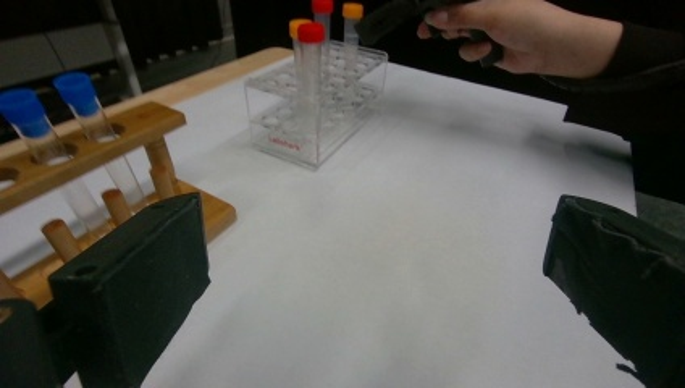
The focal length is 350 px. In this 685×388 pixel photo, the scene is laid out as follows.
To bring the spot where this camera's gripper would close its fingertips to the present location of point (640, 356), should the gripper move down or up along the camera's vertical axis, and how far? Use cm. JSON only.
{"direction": "down", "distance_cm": 2.2}

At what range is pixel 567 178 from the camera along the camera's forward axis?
1.152 ft

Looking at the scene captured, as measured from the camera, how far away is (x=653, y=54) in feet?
0.97

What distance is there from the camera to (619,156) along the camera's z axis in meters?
0.39

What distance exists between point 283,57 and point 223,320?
21.29 inches

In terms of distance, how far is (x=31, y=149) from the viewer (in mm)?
181

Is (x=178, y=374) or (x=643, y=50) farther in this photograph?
(x=643, y=50)

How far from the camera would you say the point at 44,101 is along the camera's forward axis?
1.67m

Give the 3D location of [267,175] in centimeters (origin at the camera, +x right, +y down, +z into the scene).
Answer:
(-7.1, -1.8, 33.3)

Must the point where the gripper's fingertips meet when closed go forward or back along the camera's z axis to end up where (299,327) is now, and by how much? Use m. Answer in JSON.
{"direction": "forward", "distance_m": 0.102}

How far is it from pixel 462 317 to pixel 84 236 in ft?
0.86

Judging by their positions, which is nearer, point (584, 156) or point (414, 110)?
point (584, 156)

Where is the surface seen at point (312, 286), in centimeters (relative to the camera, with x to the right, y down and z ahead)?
(-2.0, 6.3, 23.8)

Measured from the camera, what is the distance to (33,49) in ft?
4.33

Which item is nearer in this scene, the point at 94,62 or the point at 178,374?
the point at 178,374

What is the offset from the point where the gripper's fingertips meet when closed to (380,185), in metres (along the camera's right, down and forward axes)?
(0.026, -0.016, 0.216)

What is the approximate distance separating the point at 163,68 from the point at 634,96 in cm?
234.3

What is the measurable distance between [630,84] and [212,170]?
1.278 feet

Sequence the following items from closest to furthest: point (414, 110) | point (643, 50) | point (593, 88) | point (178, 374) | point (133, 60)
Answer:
point (178, 374) < point (643, 50) < point (593, 88) < point (414, 110) < point (133, 60)

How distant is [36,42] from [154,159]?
158.2 cm

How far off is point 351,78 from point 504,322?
0.25 meters

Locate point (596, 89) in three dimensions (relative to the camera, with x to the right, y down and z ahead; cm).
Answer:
(24.0, -9.9, 32.9)

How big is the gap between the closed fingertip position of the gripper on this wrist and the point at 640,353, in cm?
7.0

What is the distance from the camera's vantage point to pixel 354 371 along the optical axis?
19.6 centimetres

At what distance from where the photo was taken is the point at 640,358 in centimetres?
6.4

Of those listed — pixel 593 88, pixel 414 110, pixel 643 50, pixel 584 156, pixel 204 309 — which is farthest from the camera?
pixel 414 110

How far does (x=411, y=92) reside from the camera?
49.9cm
